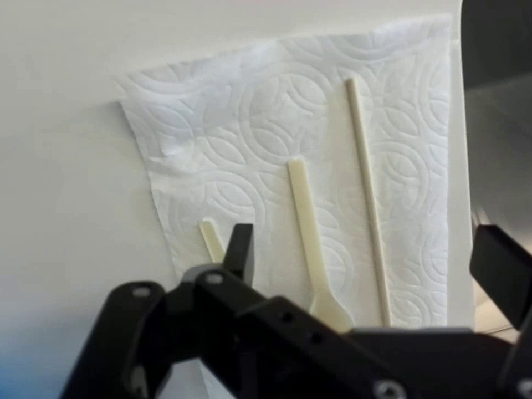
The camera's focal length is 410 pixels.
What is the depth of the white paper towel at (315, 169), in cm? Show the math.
True size ≈ 18.1 cm
Edges: (146, 167), (446, 171)
Apparent size = √((446 − 146)² + (171 − 167)²) = 300 px
Distance from the camera = focal length × true size / apparent size = 410 × 18.1 / 300 = 24.7 cm
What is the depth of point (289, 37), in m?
0.216
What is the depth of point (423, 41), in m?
0.225
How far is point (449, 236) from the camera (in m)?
0.273
